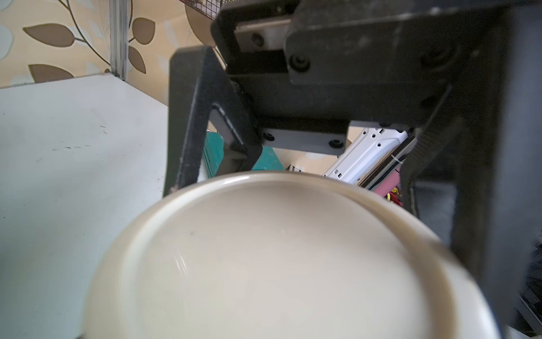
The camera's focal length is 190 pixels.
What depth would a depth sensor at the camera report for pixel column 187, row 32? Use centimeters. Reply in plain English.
Approximately 61.3 cm.

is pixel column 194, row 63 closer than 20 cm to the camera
Yes.

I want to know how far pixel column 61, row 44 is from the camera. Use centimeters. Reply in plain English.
Its depth is about 51.3 cm.

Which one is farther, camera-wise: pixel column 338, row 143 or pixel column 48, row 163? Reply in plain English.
Pixel column 48, row 163 is more distant.

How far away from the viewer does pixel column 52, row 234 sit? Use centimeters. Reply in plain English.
It's about 28.9 cm away.

